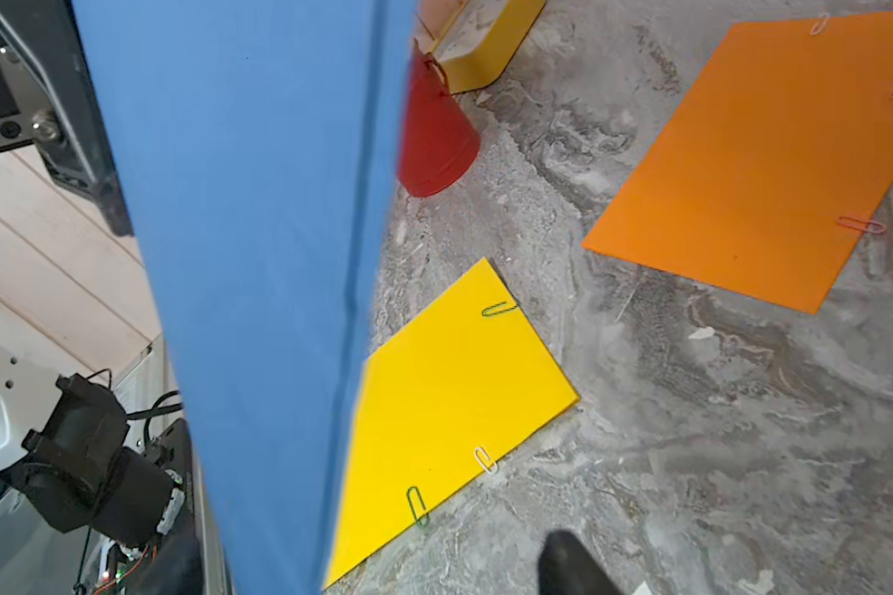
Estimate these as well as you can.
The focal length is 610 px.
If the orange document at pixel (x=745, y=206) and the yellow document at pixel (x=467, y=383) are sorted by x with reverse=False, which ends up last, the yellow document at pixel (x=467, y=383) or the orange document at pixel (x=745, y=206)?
the orange document
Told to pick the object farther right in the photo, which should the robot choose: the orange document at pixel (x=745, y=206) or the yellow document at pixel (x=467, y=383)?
the orange document
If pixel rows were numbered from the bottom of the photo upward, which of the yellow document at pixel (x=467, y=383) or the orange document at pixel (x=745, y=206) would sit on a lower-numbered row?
the yellow document
